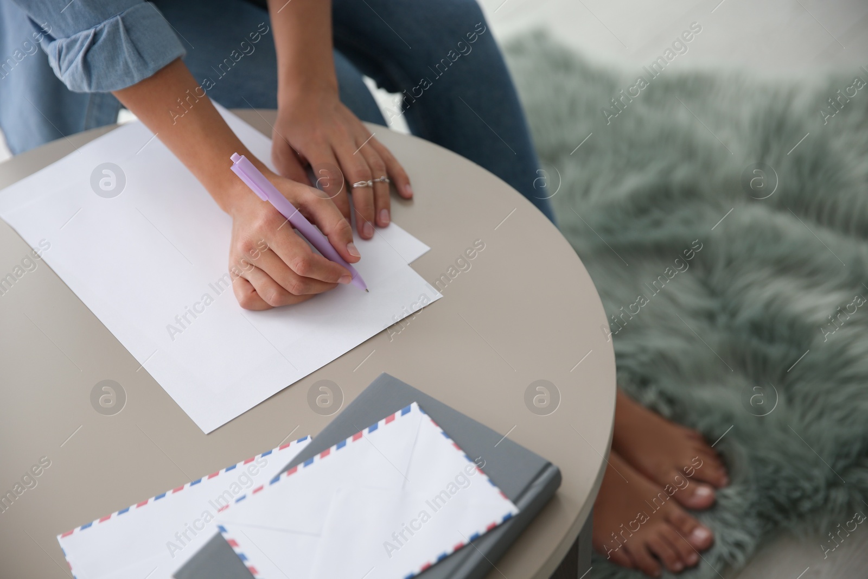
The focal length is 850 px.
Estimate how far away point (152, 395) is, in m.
0.548
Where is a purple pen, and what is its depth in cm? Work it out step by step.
Location: (291, 214)
Edge pixels: (232, 156), (367, 288)
Size in pixels = √((367 - 232)² + (288 - 156)²) = 189 px
Physical size ≈ 13.3 cm
Depth = focal length · physical size / size in pixels = 850 · 13.3 / 189 = 59.8 cm
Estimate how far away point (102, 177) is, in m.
0.674
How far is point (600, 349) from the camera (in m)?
0.563
